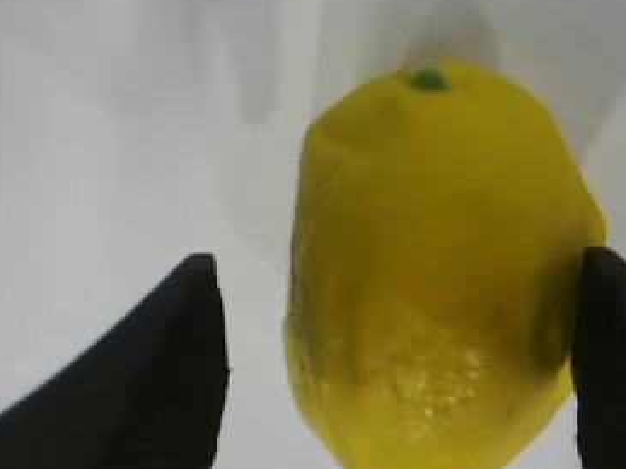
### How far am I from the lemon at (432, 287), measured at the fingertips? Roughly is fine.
around 1 cm

